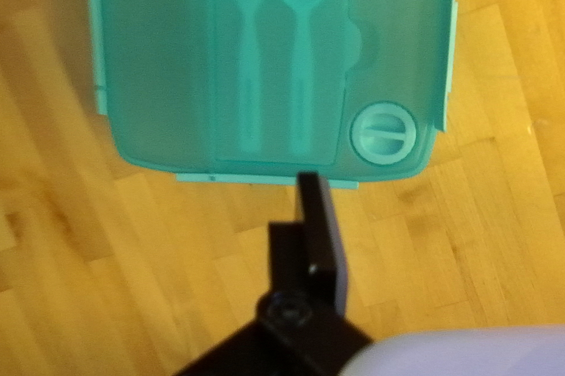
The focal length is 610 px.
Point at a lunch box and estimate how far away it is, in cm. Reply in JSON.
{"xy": [165, 37], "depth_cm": 41.4}
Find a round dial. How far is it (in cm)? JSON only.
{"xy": [383, 132], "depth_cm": 39.9}
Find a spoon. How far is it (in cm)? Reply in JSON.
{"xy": [302, 37], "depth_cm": 39.4}
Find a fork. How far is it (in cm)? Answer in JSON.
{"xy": [250, 37], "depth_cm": 40.0}
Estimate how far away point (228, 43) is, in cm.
40.4
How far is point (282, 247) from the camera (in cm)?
12.7
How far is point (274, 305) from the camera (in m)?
0.106
